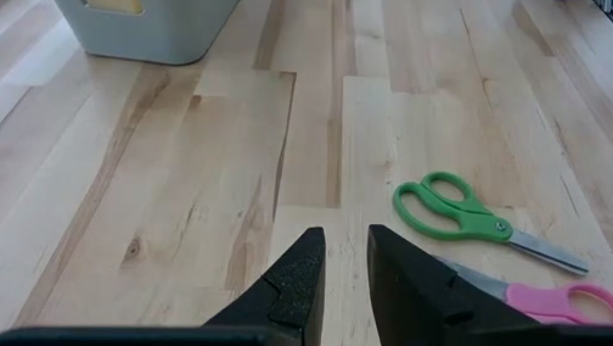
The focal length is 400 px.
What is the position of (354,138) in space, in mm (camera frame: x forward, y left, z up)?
(316, -38, 28)

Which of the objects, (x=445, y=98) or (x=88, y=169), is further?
(x=445, y=98)

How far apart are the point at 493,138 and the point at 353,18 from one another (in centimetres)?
21.7

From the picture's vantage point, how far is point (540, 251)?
24.6cm

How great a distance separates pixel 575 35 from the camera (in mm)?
439

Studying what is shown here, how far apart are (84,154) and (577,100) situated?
1.390 ft

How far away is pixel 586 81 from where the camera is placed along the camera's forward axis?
0.378 m

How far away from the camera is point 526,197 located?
0.280 metres

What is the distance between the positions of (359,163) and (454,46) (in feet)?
0.677

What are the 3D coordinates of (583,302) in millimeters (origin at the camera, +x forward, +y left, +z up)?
(227, -162, -76)

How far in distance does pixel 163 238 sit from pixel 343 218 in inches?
4.61

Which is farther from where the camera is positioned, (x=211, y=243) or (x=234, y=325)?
(x=211, y=243)

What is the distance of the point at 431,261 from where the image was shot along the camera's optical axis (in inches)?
3.18

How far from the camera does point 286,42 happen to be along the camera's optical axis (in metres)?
0.408

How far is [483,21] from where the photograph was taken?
1.491ft

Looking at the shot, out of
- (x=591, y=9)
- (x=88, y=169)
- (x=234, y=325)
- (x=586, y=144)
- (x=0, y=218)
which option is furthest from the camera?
(x=591, y=9)

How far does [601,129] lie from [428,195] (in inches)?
7.29

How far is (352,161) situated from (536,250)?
0.136 meters

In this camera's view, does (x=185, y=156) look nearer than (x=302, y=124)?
Yes

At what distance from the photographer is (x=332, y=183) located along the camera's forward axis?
285 millimetres

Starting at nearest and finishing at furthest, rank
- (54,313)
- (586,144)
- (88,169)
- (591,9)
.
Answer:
1. (54,313)
2. (88,169)
3. (586,144)
4. (591,9)

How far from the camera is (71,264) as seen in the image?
23.7 centimetres

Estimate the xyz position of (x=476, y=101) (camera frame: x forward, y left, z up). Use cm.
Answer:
(35.1, -15.2, 6.4)
